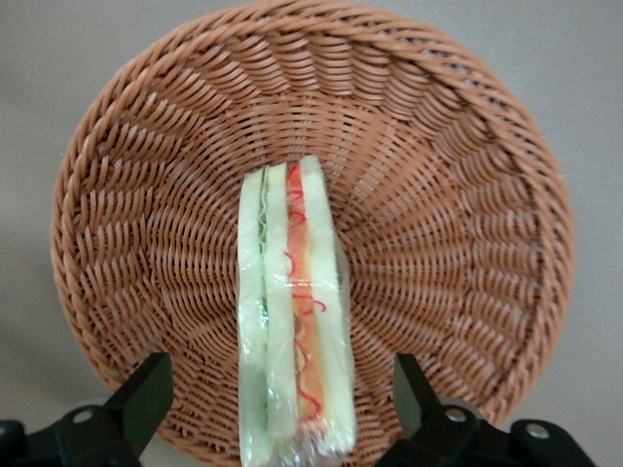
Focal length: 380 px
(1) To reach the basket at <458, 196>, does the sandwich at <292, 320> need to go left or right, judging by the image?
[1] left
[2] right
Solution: 2
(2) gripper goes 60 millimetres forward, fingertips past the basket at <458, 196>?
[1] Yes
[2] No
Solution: 2
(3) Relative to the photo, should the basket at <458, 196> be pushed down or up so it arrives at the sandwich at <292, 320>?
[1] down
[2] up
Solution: 1
